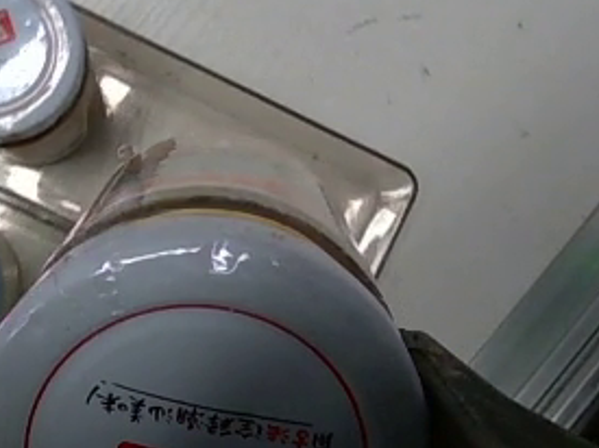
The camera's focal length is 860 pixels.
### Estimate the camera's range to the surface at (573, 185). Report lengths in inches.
16.5

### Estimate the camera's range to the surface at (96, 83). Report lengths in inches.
15.0

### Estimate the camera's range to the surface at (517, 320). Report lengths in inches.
16.5

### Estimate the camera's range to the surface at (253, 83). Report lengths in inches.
15.6

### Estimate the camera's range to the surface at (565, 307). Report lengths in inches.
17.2

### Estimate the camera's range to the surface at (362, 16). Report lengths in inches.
15.8

